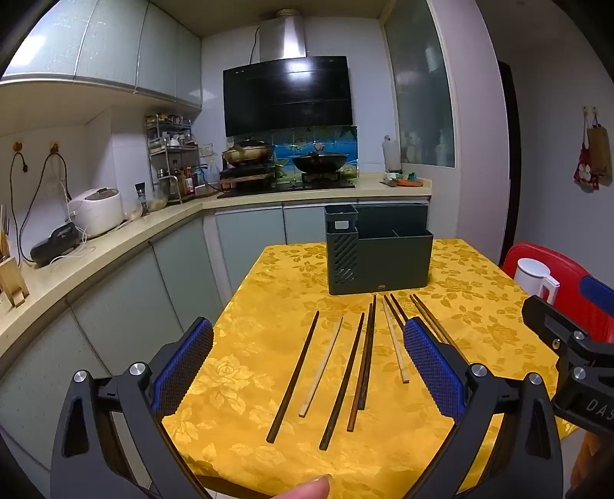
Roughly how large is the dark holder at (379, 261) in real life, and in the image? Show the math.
Real span ≈ 17.4 cm
Opposite edges: (377, 202), (381, 291)
Apparent span = √((381 − 377)² + (291 − 202)²) = 89 px
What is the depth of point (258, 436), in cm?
19.7
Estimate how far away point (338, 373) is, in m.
0.278
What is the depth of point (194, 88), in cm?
124.7
